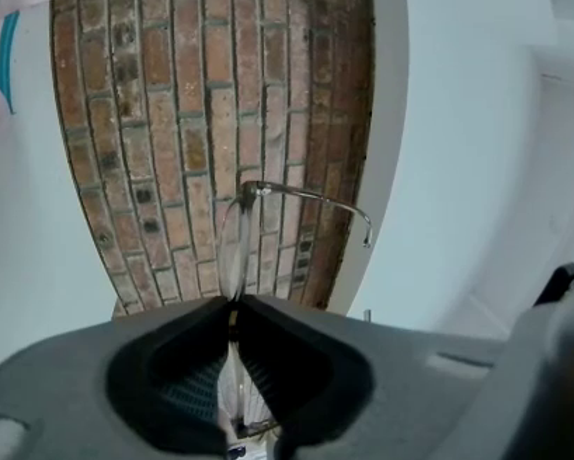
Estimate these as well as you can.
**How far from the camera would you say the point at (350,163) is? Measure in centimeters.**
56.2

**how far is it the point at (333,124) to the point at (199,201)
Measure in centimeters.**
36.3

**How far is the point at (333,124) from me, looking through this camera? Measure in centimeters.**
47.8

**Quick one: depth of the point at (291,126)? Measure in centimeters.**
43.6

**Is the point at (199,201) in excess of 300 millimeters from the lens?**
yep

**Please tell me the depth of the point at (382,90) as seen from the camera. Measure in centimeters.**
40.0

